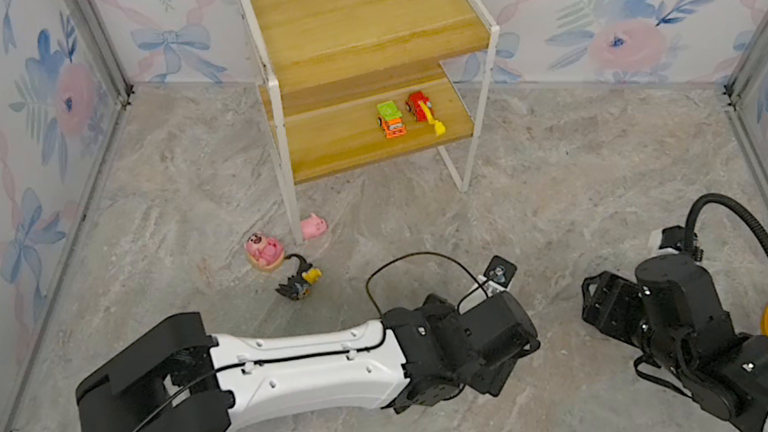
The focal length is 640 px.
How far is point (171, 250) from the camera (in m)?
1.011
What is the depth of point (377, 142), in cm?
94.8
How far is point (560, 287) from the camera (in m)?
0.978
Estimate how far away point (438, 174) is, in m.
1.108
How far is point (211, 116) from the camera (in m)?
1.191
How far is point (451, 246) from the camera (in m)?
1.019
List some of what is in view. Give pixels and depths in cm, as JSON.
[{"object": "pink bear donut toy", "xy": [263, 252], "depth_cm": 97.7}, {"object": "black yellow shark toy", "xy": [301, 281], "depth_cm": 94.6}, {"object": "pink pig toy", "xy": [313, 226], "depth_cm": 101.5}]
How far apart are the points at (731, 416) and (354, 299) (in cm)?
53.1
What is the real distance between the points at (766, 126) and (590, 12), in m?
0.402
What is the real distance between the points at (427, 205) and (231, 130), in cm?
38.5
